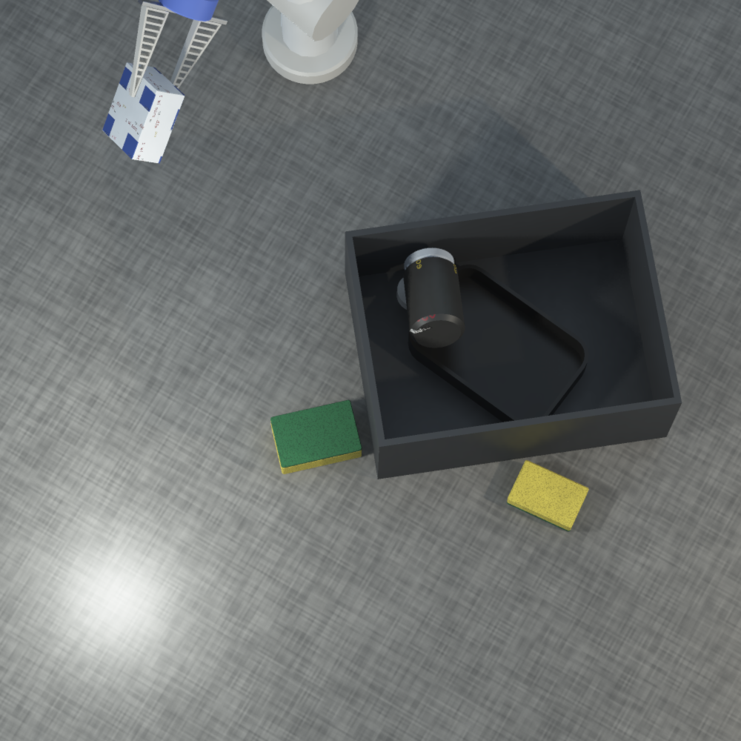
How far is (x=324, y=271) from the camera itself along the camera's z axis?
3554 millimetres

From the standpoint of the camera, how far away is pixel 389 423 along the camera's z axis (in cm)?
348.8

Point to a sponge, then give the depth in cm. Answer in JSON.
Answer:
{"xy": [547, 496], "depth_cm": 343.5}

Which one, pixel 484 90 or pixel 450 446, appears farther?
pixel 484 90

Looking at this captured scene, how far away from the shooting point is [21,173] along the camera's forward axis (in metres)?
3.593

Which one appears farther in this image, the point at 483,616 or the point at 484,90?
the point at 484,90

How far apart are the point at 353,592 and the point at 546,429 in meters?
0.345

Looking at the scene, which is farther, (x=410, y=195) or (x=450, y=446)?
(x=410, y=195)

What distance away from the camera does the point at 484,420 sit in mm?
3491

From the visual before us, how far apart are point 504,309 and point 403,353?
0.505 ft

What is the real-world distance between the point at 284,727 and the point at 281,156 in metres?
0.808

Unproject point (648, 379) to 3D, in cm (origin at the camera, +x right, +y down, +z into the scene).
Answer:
(38.2, 1.3, 351.0)

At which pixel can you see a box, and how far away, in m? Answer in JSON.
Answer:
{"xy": [144, 115], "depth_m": 3.260}

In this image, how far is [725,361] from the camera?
352.1 centimetres

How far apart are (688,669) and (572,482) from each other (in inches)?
11.54

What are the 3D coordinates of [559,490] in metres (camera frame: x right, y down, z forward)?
(0.255, 0.162, 3.438)

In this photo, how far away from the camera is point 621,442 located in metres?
3.481

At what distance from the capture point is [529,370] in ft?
11.512

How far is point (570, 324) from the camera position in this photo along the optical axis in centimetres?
353.2
